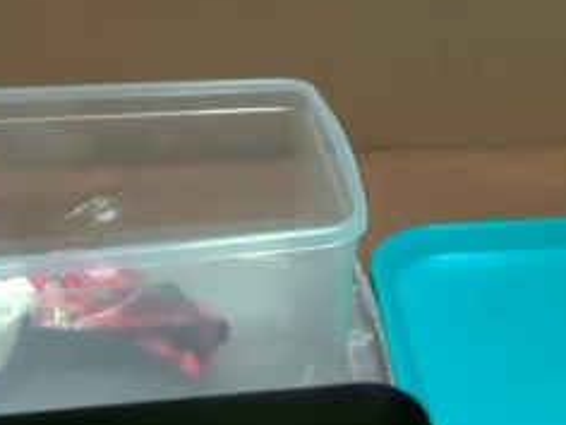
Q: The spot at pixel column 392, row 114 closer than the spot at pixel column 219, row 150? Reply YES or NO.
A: NO.
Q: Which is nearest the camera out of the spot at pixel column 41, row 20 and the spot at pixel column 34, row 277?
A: The spot at pixel column 34, row 277.
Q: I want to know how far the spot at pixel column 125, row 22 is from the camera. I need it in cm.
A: 58.4 cm.
